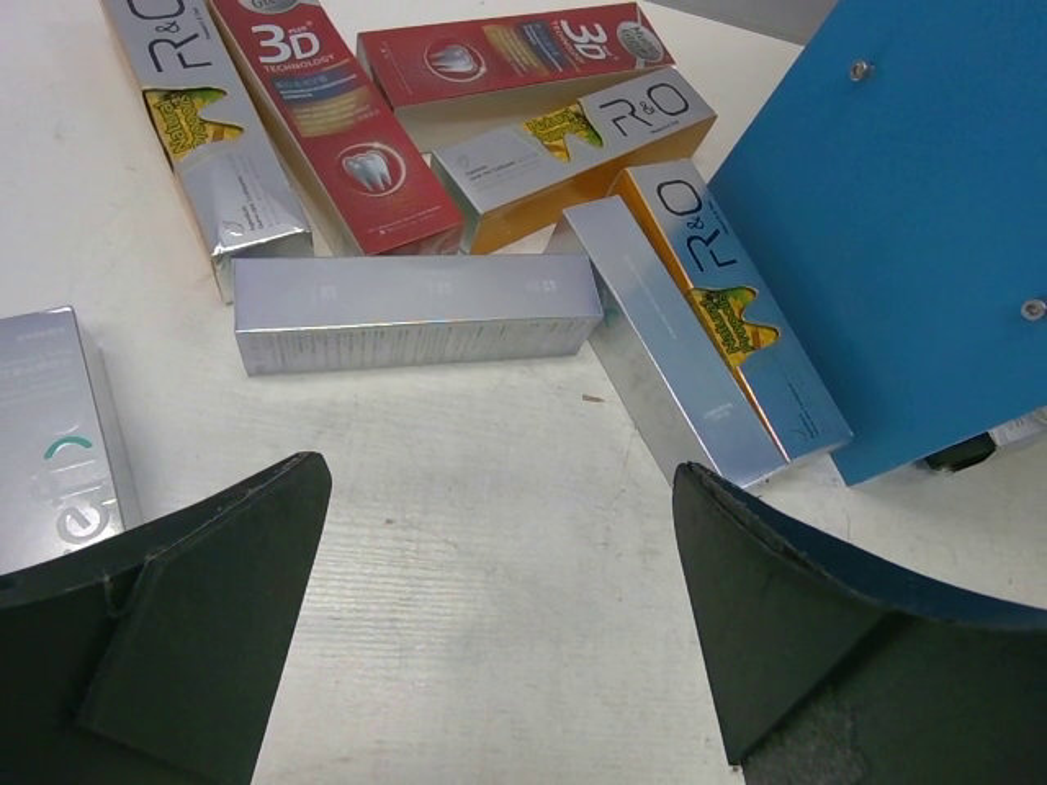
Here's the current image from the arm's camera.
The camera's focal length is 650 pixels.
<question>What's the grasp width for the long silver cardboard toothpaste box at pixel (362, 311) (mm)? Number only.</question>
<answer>51</answer>
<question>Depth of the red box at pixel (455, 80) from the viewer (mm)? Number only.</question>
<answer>359</answer>
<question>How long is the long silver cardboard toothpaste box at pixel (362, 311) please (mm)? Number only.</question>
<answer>165</answer>
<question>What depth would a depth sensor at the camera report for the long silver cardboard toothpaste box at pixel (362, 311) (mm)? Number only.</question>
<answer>283</answer>
